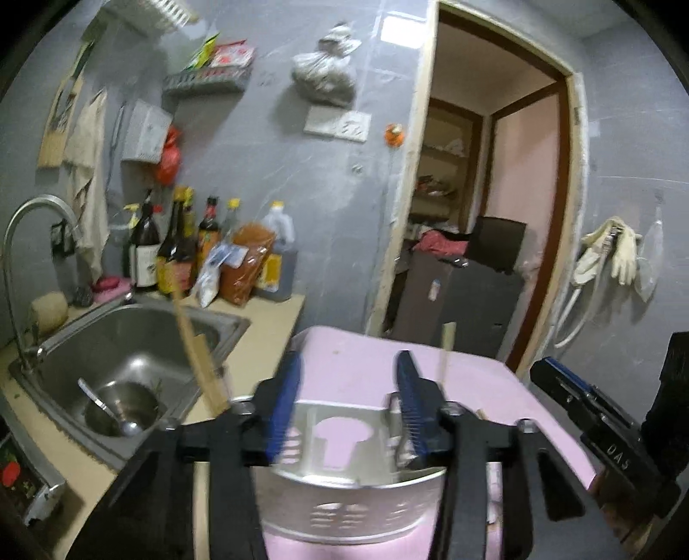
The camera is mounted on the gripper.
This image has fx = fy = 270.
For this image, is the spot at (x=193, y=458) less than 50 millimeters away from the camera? Nope.
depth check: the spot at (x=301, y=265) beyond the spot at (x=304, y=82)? Yep.
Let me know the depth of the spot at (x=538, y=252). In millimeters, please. 1084 millimeters.
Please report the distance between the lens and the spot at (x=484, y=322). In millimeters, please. 1243 millimeters.
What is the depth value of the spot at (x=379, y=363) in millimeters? 476 millimeters.
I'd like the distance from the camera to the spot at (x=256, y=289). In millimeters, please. 663 millimeters.
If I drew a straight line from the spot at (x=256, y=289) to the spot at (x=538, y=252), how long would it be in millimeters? 1306 millimeters.
